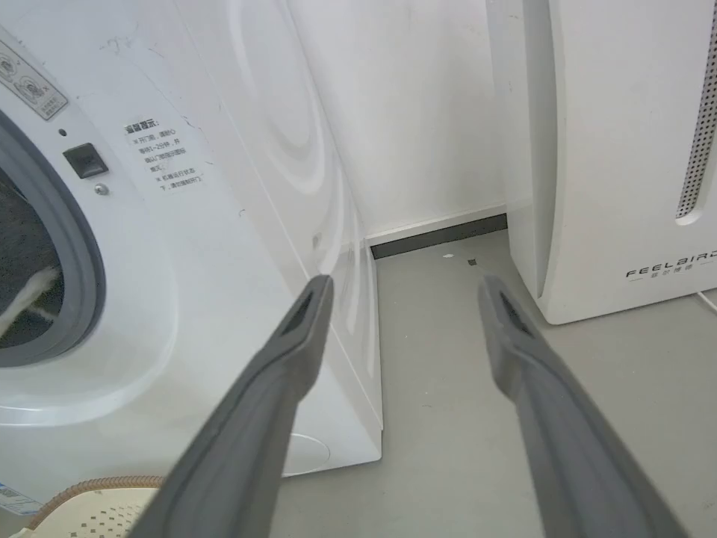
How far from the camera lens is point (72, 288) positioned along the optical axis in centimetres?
34.5

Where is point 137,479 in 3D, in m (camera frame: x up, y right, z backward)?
(-0.246, -0.258, -0.450)

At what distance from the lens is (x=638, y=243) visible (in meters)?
0.46

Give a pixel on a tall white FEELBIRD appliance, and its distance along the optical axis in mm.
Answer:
[632,149], 382 mm

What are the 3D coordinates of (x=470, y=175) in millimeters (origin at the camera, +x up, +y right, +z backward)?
(207, 246, -784)

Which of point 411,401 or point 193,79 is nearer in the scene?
point 193,79

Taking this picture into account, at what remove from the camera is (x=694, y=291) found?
0.53 metres

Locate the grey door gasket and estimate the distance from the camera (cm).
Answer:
(87,246), 32.1 cm

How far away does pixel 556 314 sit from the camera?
0.56 metres

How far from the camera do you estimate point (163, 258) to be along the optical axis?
0.32 meters

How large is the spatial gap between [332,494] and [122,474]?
27.9cm

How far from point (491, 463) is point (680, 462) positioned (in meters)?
0.22

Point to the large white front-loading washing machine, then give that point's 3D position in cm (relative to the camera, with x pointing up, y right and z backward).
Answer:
[222,262], at (0.5, -10.7, -30.3)

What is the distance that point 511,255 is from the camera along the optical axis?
71.0 centimetres

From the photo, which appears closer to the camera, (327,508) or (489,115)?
(327,508)

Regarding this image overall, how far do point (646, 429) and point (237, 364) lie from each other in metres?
0.50

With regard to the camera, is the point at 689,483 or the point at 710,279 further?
the point at 710,279

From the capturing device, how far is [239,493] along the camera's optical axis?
0.06 meters

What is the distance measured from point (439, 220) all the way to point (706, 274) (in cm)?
50.9

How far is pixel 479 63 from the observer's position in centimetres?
65.6
